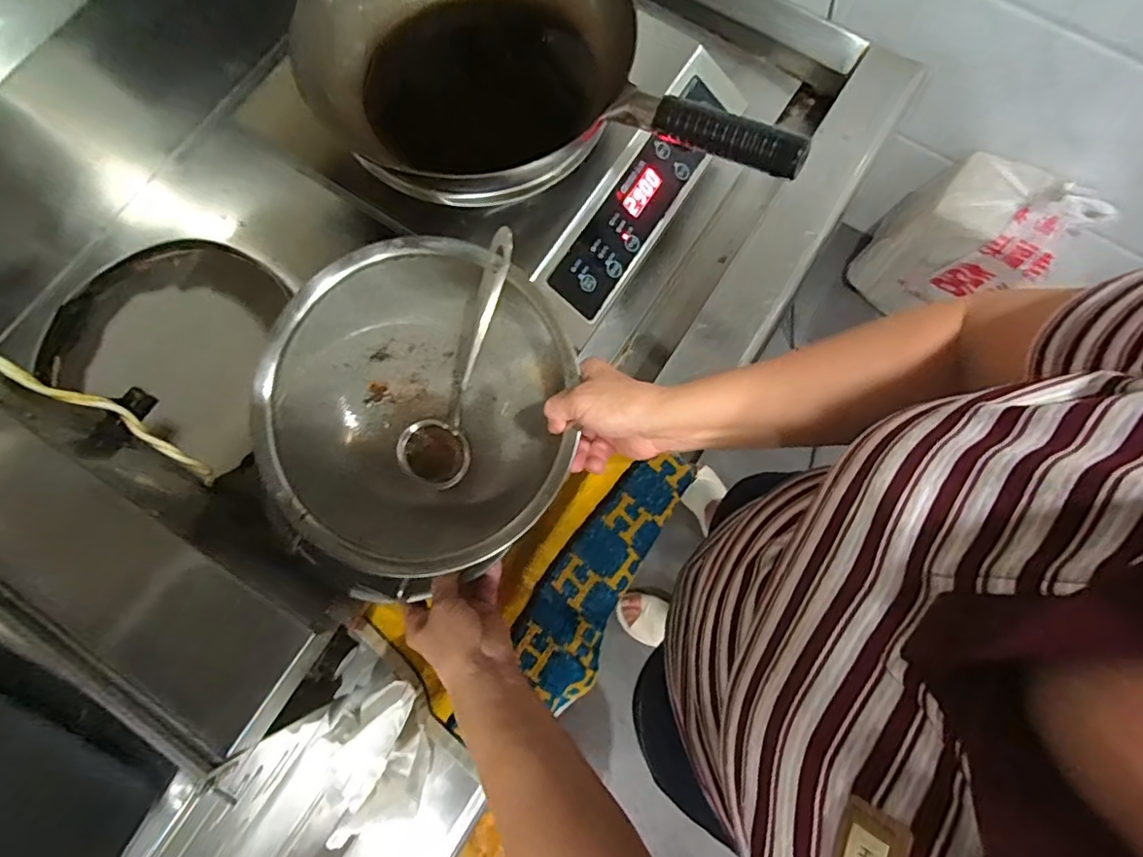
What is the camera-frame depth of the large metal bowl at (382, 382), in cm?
49.1
